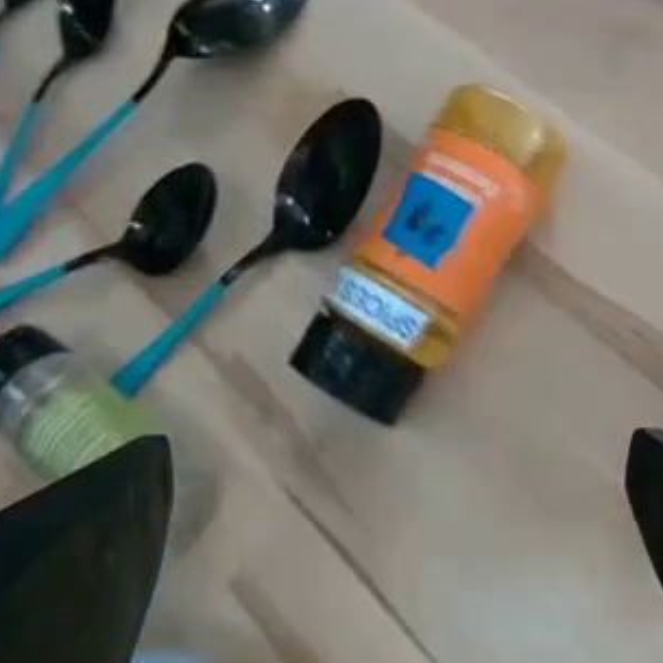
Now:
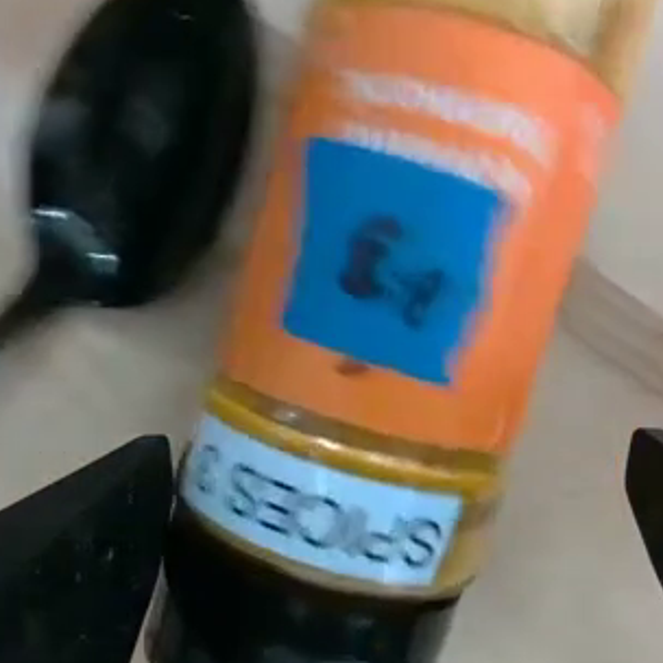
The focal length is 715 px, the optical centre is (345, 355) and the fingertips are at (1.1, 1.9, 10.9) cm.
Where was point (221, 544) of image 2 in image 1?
[336, 310]
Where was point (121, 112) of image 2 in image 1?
[322, 158]
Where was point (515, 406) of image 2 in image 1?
[466, 292]
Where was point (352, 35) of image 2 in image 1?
[438, 140]
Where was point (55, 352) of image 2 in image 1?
[274, 271]
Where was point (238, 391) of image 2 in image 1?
[360, 257]
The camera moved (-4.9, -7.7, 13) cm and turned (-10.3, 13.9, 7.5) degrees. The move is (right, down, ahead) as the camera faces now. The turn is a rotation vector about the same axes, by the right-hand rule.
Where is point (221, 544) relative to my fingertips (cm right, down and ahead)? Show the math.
Match in image 1: (336, 310)
Lens distortion: small
Without the rotation = (336, 310) rotated by (10.3, -13.9, -7.5) degrees = (141, 187)
Disparity in y = 187 - 544 = -357 px
Pixels from centre = 187 - 355 = -168 px
Depth = (focal length · move down - pixels from centre · move ahead) / disparity = (715 · (-7.7) - (-168) · 13) / (-357) = (-5505.5 - (-2184)) / (-357) = -3321.5 / (-357) = 9.3 cm
Right of the camera = (x - centre x) · depth / focal length = (221 - 345) · 9.3 / 715 = -1.6 cm
Down from the camera = (y - centre y) · depth / focal length = (544 - 355) · 9.3 / 715 = 2.5 cm
From the fingertips = (right, down, depth) - fingertips = (-1.6, 2.5, 9.3) - (1.1, 1.9, 10.9) = (-2.7, 0.6, -1.6) cm
Is that point where the fingertips would close? maybe
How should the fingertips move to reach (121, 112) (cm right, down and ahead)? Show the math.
Match in image 1: (322, 158)
Lens distortion: small
Without the rotation = (322, 158) rotated by (10.3, -13.9, -7.5) degrees = (97, 16)
Disparity in y = 16 - 112 = -96 px
Pixels from centre = 16 - 355 = -339 px
Depth = (focal length · move down - pixels from centre · move ahead) / disparity = (715 · (-7.7) - (-339) · 13) / (-96) = (-5505.5 - (-4407)) / (-96) = -1098.5 / (-96) = 11.4 cm
Right of the camera = (x - centre x) · depth / focal length = (121 - 345) · 11.4 / 715 = -3.6 cm
Down from the camera = (y - centre y) · depth / focal length = (112 - 355) · 11.4 / 715 = -3.9 cm
From the fingertips = (right, down, depth) - fingertips = (-3.6, -3.9, 11.4) - (1.1, 1.9, 10.9) = (-4.7, -5.8, 0.5) cm
Is that point where the fingertips would close? no
